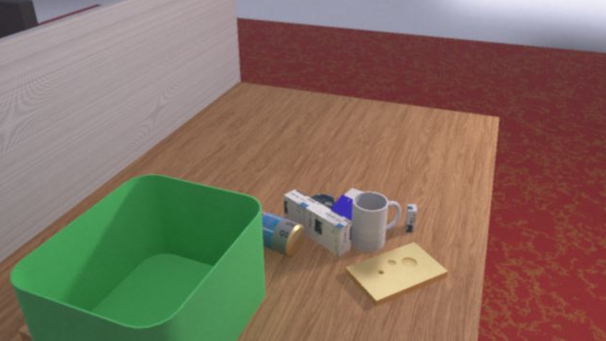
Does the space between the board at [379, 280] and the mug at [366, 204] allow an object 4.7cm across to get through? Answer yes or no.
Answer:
No
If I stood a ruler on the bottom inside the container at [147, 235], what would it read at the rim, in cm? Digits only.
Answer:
17.9
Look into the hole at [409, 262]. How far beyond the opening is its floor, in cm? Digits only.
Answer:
0.5
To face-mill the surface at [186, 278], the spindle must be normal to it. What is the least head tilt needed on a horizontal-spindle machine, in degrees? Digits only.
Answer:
90
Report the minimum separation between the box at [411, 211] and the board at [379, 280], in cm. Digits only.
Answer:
4.8
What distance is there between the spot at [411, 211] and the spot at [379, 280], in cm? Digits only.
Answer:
18.5
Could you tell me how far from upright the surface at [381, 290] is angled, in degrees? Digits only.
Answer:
90
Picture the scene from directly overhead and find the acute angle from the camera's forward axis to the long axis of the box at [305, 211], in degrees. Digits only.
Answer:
44
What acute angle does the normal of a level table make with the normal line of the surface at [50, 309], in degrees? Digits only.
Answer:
90
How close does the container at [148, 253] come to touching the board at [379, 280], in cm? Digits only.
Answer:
15.4
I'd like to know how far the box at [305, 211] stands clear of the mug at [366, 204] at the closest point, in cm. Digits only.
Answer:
1.2
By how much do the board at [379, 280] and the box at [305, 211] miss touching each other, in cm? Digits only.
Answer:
4.5
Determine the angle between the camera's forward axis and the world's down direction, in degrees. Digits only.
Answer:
60
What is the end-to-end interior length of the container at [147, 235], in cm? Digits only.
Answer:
30.9
